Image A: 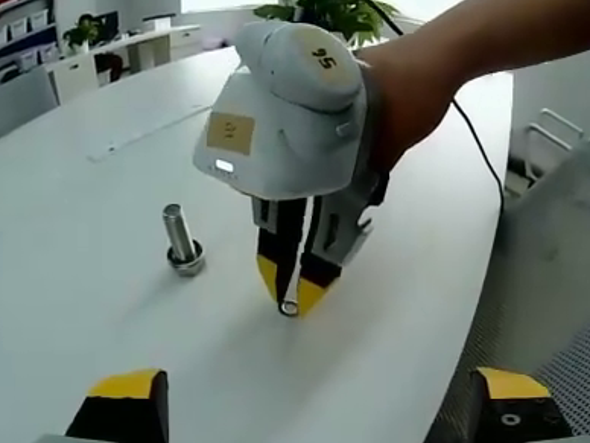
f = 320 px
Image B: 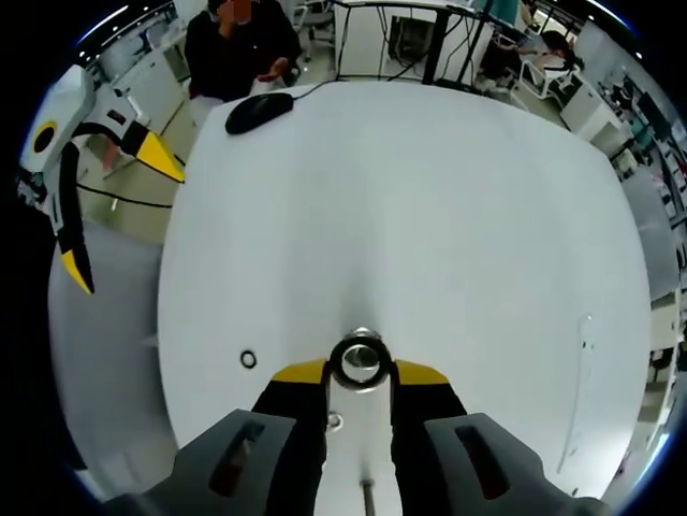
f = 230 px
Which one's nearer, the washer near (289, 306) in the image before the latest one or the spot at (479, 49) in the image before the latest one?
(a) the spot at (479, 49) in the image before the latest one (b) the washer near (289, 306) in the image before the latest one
(a)

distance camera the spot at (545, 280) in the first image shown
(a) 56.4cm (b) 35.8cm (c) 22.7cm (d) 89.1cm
(c)

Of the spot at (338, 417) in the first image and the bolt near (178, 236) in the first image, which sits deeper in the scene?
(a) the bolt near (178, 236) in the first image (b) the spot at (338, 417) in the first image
(a)

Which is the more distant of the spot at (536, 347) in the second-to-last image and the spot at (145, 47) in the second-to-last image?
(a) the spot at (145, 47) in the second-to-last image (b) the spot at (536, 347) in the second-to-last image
(a)

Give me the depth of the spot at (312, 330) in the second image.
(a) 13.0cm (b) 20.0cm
(b)

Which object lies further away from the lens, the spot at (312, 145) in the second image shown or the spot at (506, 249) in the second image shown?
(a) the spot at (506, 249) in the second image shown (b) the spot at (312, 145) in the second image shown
(b)

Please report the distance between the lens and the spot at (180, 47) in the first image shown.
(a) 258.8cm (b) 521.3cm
(a)

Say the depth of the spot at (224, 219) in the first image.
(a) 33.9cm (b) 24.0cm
(a)

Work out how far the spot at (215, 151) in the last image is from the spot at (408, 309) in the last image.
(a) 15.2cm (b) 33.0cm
(b)

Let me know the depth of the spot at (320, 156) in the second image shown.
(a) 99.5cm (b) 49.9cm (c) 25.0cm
(c)

